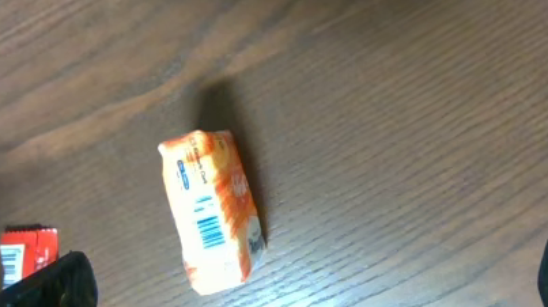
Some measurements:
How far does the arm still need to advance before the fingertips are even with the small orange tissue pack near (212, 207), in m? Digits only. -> 0.098
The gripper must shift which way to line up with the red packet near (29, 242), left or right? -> left
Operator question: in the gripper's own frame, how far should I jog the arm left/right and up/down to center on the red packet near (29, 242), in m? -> left: 0.171, down: 0.106
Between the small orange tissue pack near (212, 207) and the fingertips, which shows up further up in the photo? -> the small orange tissue pack near (212, 207)
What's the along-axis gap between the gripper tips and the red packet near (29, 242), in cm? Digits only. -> 14.0
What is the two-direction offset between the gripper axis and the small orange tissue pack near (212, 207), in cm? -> left: 4.5, down: 5.0
